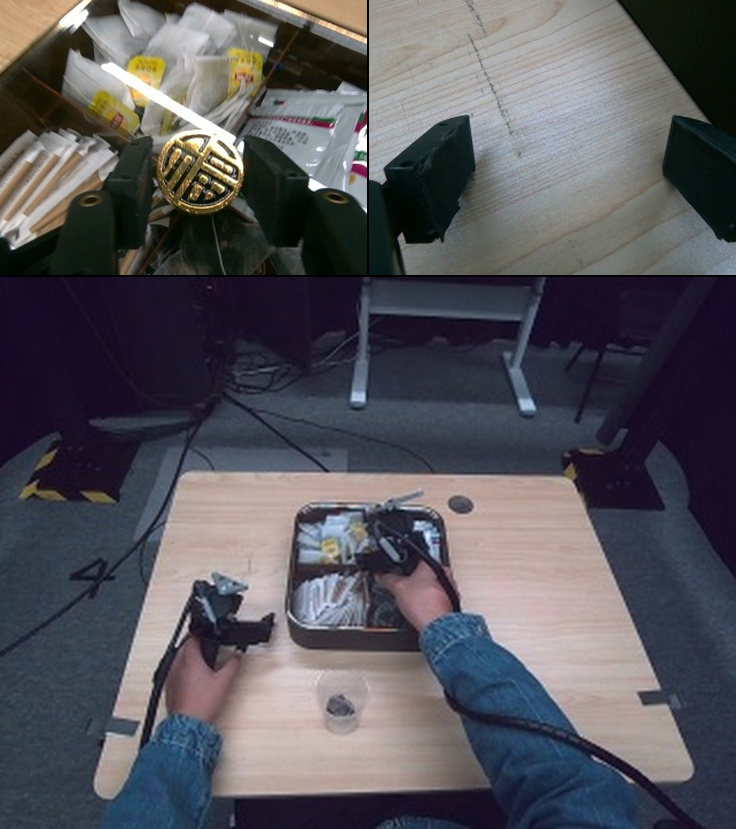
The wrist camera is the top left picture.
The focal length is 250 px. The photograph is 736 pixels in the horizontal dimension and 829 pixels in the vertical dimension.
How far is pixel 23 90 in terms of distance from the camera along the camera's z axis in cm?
15.0

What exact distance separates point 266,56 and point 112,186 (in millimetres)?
151

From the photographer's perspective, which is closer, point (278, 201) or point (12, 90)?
point (278, 201)

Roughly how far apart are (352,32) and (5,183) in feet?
0.72

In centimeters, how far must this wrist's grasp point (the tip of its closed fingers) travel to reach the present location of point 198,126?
3.3

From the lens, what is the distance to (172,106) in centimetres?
14.3

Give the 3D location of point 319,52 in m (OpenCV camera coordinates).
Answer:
(0.090, -0.057, 0.166)

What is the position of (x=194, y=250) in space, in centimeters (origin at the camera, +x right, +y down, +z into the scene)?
(0.5, 5.0, 11.0)

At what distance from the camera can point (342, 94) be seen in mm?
159

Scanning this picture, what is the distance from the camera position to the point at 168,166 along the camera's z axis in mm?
88

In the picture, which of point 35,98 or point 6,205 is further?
point 35,98

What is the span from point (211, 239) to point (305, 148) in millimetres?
73

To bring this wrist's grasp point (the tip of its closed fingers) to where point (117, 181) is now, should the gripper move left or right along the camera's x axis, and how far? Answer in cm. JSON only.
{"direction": "left", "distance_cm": 2.4}

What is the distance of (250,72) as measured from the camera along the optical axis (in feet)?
0.54

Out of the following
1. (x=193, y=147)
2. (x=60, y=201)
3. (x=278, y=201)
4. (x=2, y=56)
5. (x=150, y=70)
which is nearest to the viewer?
(x=278, y=201)

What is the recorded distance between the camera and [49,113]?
17.2cm

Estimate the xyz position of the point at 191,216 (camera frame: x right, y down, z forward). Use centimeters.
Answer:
(0.4, 3.8, 11.9)

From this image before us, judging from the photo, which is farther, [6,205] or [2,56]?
[2,56]

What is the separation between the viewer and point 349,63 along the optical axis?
0.16 meters

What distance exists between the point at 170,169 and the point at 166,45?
4.01 inches

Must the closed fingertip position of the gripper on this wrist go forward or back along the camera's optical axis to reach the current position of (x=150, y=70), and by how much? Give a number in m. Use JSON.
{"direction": "forward", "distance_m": 0.043}

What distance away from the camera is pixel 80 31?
6.41 inches

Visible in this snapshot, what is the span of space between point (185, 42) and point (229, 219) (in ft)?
0.36

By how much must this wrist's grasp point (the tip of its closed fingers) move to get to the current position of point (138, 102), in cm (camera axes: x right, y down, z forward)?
(-3.4, -2.8, 4.1)

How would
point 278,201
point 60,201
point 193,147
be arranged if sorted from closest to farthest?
point 278,201, point 193,147, point 60,201

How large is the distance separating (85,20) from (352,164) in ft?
0.60

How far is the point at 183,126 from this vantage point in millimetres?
145
